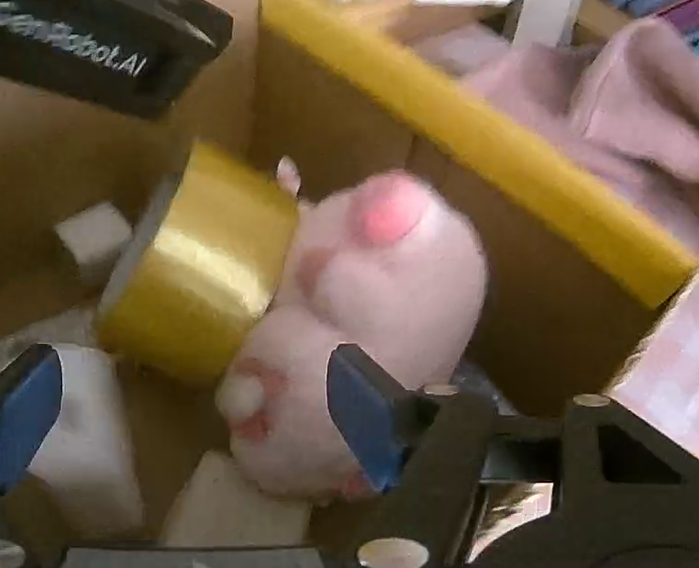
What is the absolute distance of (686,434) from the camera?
11.78 inches

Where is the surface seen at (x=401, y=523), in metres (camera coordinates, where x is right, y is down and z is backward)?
(0.006, 0.025, -0.068)

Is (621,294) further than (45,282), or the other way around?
(45,282)

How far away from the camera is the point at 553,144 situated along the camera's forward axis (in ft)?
1.32

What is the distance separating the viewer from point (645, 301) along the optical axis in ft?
0.68

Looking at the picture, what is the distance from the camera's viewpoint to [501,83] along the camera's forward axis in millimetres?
400

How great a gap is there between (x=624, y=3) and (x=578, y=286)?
0.40 m

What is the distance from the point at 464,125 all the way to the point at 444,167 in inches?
0.78

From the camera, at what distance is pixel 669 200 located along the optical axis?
1.353 ft

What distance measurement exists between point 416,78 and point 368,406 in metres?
0.16

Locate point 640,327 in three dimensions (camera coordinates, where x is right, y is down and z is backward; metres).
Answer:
(0.097, 0.016, -0.212)

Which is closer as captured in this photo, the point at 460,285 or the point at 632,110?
the point at 460,285

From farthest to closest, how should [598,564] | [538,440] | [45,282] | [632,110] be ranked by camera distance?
[632,110] → [45,282] → [538,440] → [598,564]

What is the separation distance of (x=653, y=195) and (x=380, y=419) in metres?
0.37

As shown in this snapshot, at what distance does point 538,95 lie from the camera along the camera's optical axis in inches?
15.68

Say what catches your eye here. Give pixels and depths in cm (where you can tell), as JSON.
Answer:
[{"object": "yellow tape roll", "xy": [205, 273], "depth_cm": 21.0}, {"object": "pink plush toy", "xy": [361, 310], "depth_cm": 19.6}, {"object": "white block", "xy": [86, 434]}]

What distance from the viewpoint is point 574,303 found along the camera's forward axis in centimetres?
22.9

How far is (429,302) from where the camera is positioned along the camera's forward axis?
0.21 metres
